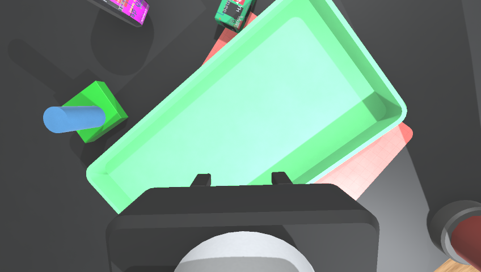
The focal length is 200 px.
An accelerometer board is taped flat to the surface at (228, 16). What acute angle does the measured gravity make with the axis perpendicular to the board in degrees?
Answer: about 0°
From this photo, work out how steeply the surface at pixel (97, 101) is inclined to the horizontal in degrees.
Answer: about 0°
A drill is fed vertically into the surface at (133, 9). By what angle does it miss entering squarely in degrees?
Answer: about 76°
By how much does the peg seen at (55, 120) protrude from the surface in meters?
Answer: about 0.060 meters
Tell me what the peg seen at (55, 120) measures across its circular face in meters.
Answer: about 0.031 meters
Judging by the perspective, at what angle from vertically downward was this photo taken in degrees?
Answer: about 10°
